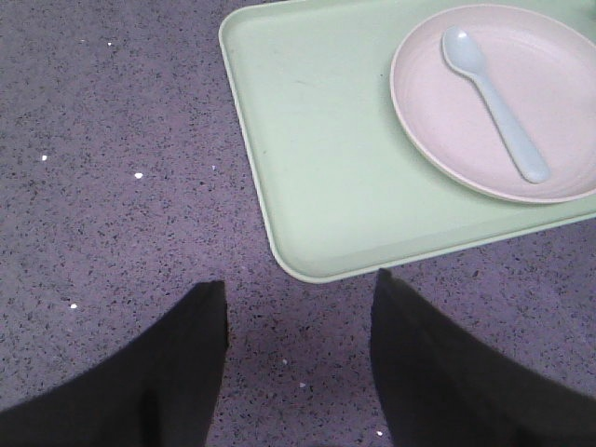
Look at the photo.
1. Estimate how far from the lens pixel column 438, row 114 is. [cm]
38.6 centimeters
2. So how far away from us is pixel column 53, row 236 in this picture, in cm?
32.8 centimeters
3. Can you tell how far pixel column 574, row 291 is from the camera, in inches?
13.0 inches
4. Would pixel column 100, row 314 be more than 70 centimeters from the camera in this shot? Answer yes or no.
No
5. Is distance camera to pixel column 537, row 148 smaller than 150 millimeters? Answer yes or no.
No
